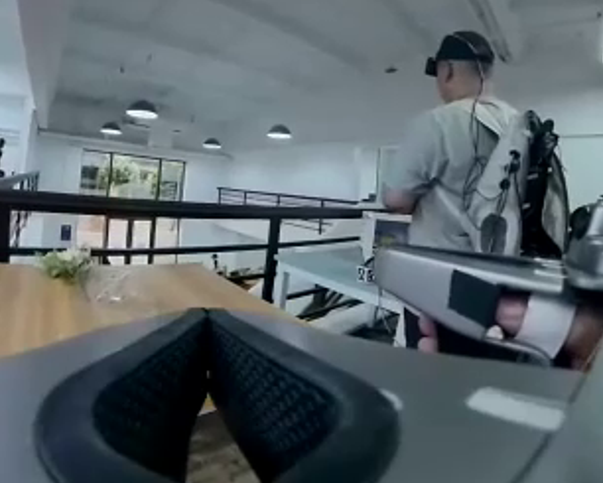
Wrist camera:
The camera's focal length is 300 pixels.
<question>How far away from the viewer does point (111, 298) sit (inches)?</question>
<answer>31.0 inches</answer>
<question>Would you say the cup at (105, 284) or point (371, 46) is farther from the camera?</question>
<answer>Point (371, 46)</answer>
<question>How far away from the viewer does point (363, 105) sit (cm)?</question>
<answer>625.5 centimeters</answer>
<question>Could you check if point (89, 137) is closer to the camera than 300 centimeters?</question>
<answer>No</answer>
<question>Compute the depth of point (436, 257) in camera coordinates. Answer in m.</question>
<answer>0.151 meters</answer>
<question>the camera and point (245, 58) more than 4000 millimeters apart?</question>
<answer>Yes</answer>
